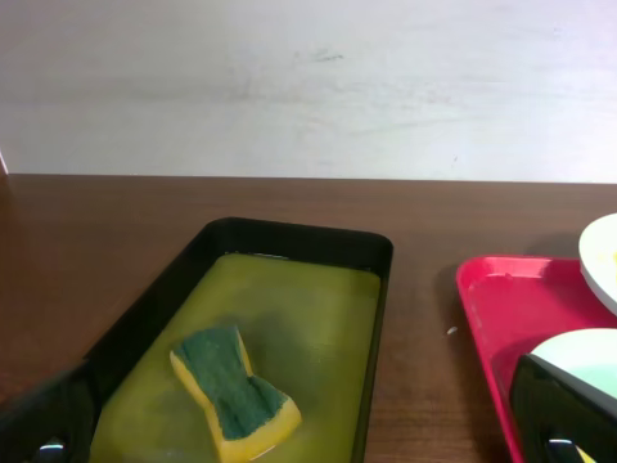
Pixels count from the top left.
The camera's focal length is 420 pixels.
vertical gripper-frame offset to the sponge in cm?

down: 14.0cm

right of the claw: the sponge? Reply YES or NO.

NO

How much approach distance remains between the fingertips and the sponge in cm?

10.7cm

